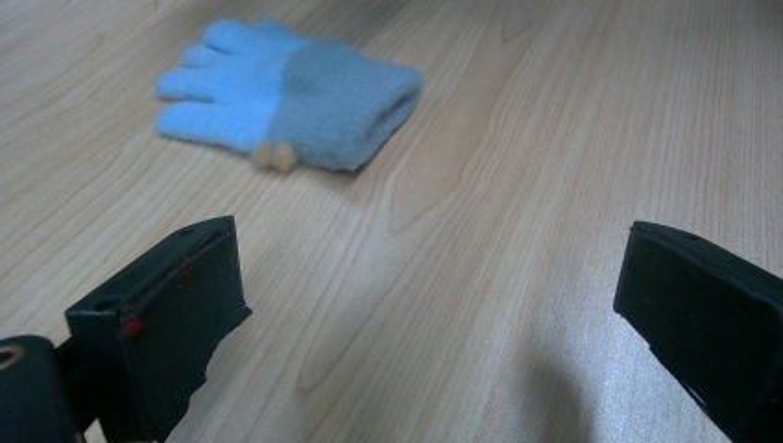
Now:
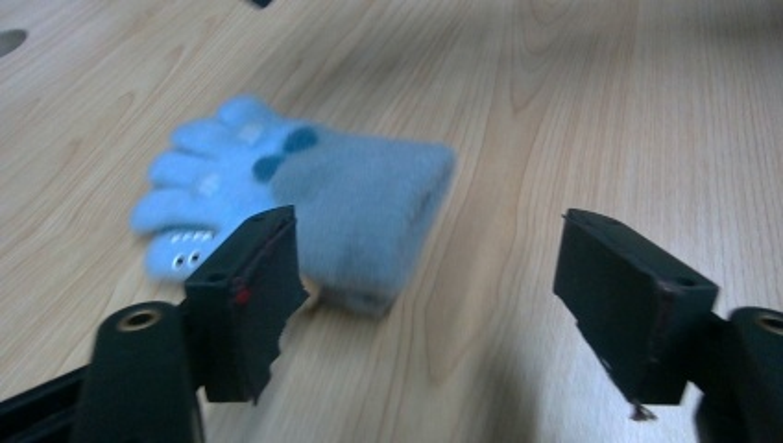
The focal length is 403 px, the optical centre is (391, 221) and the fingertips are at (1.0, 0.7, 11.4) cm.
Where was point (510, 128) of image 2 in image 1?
[497, 53]
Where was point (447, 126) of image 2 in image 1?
[440, 47]
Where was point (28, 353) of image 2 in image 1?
[44, 188]
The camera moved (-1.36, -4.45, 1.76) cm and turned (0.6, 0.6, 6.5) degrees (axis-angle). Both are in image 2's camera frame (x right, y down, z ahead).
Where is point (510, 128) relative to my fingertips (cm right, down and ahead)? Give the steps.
Match in image 1: (497, 53)
Lens distortion: small
Without the rotation = (497, 53) rotated by (-0.6, -0.6, -6.5) degrees = (473, 48)
Parallax in y = 48 - 128 = -80 px
Pixels from centre = 48 - 221 = -173 px
Depth = (focal length × move down - pixels from centre × move ahead) / parallax = (403 × (-4.45) - (-173) × 1.76) / (-80) = (-1793.35 - (-304.48)) / (-80) = -1488.87 / (-80) = 18.6 cm
Right of the camera = (x - centre x) × depth / focal length = (510 - 391) × 18.6 / 403 = 5.5 cm
Down from the camera = (y - centre y) × depth / focal length = (128 - 221) × 18.6 / 403 = -4.3 cm
From the fingertips = (right, down, depth) - fingertips = (5.5, -4.3, 18.6) - (1.0, 0.7, 11.4) = (4.5, -5.0, 7.2) cm
Between the fingers? no
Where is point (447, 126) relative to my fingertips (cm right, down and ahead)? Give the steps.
Match in image 1: (440, 47)
Lens distortion: small
Without the rotation = (440, 47) rotated by (-0.6, -0.6, -6.5) degrees = (416, 48)
Parallax in y = 48 - 126 = -78 px
Pixels from centre = 48 - 221 = -173 px
Depth = (focal length × move down - pixels from centre × move ahead) / parallax = (403 × (-4.45) - (-173) × 1.76) / (-78) = (-1793.35 - (-304.48)) / (-78) = -1488.87 / (-78) = 19.1 cm
Right of the camera = (x - centre x) × depth / focal length = (447 - 391) × 19.1 / 403 = 2.7 cm
Down from the camera = (y - centre y) × depth / focal length = (126 - 221) × 19.1 / 403 = -4.5 cm
From the fingertips = (right, down, depth) - fingertips = (2.7, -4.5, 19.1) - (1.0, 0.7, 11.4) = (1.7, -5.2, 7.7) cm
Between the fingers? no
